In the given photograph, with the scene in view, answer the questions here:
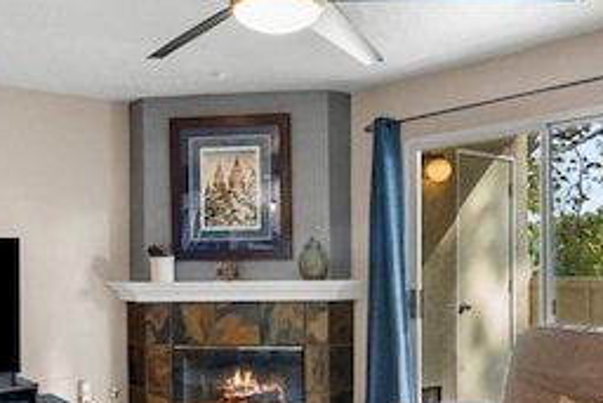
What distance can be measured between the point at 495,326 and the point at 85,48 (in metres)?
3.06

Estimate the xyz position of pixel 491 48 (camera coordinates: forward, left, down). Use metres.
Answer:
(3.98, -0.99, -0.80)

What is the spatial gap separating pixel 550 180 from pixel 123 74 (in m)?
2.50

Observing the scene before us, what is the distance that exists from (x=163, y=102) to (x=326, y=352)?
79.0 inches

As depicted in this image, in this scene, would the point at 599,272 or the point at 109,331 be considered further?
the point at 109,331

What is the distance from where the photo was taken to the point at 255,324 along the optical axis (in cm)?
461

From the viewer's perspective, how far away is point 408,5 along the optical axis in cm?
325

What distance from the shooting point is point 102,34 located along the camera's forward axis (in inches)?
137

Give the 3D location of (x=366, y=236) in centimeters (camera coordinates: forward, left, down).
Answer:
(478, -41, 25)

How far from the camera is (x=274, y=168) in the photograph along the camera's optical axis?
4757 mm

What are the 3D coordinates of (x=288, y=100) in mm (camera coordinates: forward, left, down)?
(4833, 105, -666)

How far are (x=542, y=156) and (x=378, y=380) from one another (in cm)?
162

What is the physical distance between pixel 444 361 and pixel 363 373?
1.78ft

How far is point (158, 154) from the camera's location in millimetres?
4807

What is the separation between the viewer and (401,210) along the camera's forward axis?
178 inches

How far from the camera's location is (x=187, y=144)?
15.7 ft

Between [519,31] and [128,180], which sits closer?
[519,31]

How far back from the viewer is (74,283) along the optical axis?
4.64 metres

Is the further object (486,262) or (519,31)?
(486,262)

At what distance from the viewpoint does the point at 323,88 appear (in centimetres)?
480

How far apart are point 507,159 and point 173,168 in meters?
2.16
